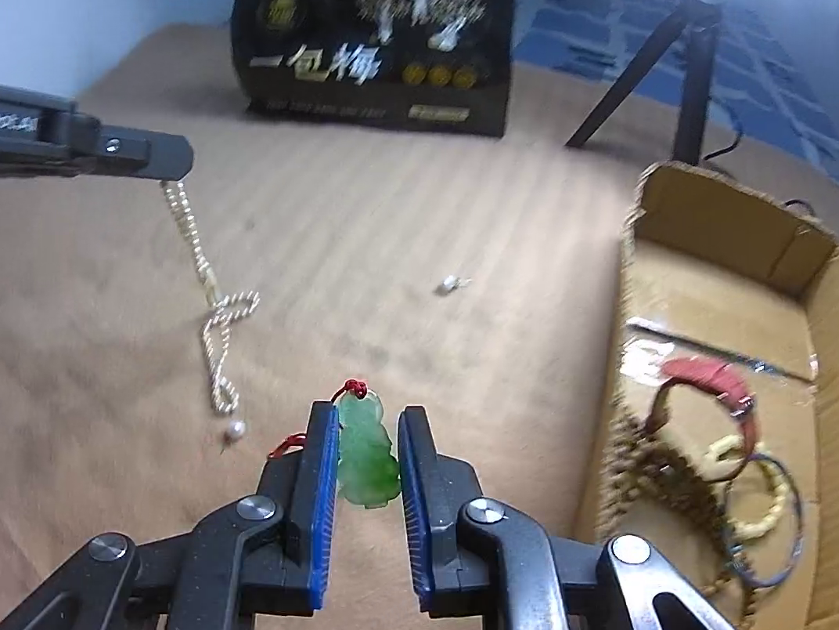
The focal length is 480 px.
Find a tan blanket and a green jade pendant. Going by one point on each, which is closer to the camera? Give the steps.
Tan blanket: pixel (54, 416), depth ≈ 24.3 cm
Green jade pendant: pixel (367, 465), depth ≈ 11.5 cm
Comparison: 11.5 < 24.3
Answer: green jade pendant
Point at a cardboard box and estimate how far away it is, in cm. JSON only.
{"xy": [732, 278], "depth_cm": 26.2}
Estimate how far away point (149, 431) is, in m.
0.235
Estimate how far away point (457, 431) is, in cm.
22.6
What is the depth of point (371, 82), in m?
0.367
